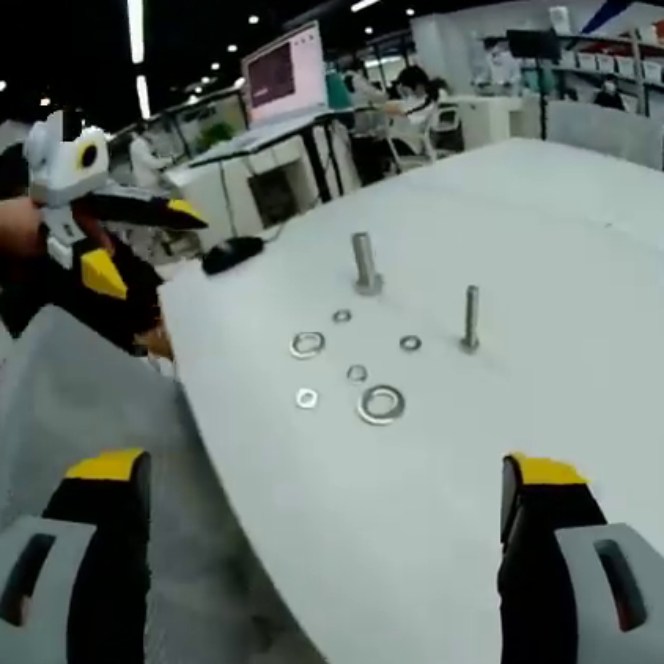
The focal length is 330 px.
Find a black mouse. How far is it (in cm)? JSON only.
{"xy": [233, 250], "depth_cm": 50.1}
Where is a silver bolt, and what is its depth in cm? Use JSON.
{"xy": [370, 282], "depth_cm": 35.2}
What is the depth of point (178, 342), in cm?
37.3
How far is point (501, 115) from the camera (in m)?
2.033
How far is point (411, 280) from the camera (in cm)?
34.9
